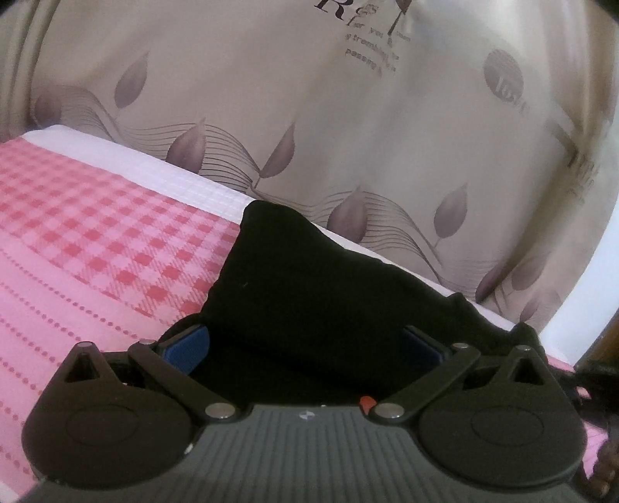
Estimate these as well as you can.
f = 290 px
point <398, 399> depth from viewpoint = 0.066 m
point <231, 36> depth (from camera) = 0.259 m
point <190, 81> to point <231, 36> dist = 0.076 m
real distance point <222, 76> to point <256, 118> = 0.070 m
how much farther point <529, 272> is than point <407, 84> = 0.107 m
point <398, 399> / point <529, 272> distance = 0.480 m
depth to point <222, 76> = 0.286 m
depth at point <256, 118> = 0.312 m
